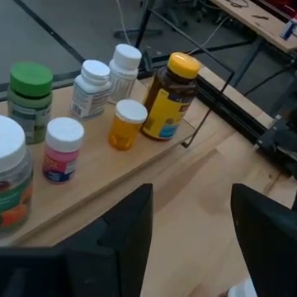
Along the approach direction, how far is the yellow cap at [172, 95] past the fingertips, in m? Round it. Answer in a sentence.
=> In the pointing direction, the distance still to close between the jaws and the yellow cap at [172, 95] is 0.29 metres.
